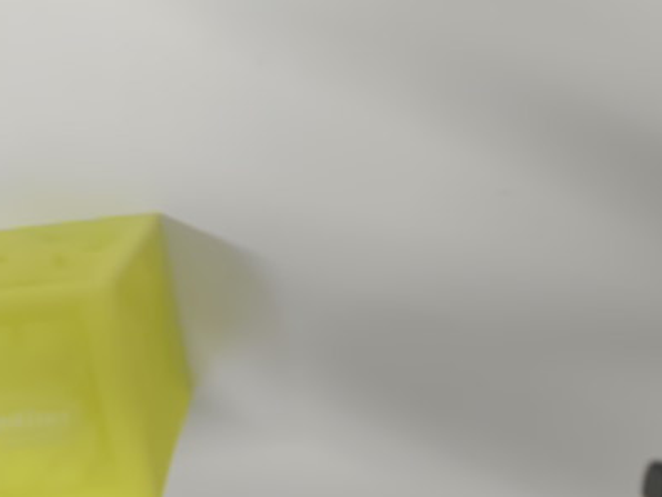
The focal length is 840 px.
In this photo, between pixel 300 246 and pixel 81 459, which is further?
pixel 300 246

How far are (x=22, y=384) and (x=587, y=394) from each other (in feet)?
0.48

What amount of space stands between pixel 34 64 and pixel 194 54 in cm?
3.8

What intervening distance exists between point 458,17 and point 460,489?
0.13m

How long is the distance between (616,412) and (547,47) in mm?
100

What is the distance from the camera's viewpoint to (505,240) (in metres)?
0.22

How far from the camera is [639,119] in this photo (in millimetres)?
209

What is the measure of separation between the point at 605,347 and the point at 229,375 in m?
0.10

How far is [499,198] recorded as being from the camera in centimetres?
21.4

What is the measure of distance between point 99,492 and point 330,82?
107mm

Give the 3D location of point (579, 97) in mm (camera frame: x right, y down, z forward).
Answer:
(60, -36, 207)

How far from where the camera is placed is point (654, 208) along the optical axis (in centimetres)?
21.6

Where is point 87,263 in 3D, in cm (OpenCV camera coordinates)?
(-5.2, 0.3, 18.0)

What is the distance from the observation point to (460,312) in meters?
0.22

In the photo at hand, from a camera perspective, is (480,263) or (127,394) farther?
(480,263)

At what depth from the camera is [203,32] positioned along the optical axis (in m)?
0.20

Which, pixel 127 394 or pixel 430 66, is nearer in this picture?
pixel 127 394

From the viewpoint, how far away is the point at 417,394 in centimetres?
23.0

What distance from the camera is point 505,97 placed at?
0.679 ft

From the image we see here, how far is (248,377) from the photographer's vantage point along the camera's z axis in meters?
0.23

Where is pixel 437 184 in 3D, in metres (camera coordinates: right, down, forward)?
(0.027, -0.016, 0.213)

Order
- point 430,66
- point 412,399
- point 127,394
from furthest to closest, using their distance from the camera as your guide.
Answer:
1. point 412,399
2. point 430,66
3. point 127,394

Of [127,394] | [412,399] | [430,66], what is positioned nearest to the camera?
[127,394]
